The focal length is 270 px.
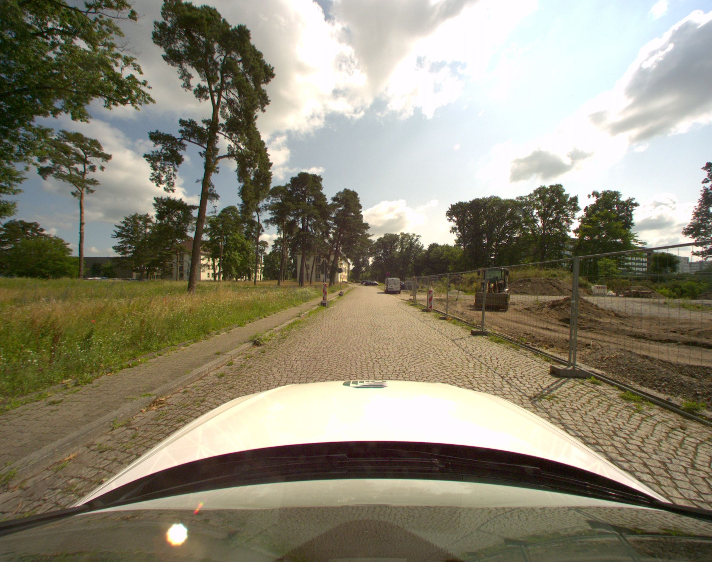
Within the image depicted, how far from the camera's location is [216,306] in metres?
8.88

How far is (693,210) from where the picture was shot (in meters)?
43.7

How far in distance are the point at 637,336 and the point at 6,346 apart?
50.9 ft

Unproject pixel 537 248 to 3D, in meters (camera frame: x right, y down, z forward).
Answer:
(43.56, -7.56, 65.58)

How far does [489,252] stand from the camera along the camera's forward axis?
75659mm

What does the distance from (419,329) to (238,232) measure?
64.5 meters

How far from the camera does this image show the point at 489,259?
2984 inches

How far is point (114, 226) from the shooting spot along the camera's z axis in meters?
75.3

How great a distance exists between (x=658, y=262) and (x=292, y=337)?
77463 mm

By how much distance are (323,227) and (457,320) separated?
3349 cm

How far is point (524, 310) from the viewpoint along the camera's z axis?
14.6 m

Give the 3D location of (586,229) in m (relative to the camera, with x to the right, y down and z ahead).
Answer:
(49.89, -10.90, 58.89)

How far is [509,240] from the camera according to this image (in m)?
74.8

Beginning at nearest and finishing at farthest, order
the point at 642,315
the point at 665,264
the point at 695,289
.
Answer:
the point at 642,315 → the point at 695,289 → the point at 665,264

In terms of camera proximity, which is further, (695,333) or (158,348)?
(695,333)

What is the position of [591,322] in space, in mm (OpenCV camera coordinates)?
(10760, 1963, 12452)

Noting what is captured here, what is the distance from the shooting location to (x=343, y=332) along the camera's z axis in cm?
789

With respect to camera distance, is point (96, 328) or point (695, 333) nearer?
point (96, 328)

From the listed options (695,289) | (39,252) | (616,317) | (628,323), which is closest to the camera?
(628,323)

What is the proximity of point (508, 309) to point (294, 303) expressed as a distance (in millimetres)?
12277

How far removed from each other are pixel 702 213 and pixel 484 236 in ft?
128

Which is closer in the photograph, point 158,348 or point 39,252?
point 158,348

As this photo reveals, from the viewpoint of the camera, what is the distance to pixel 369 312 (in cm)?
1282
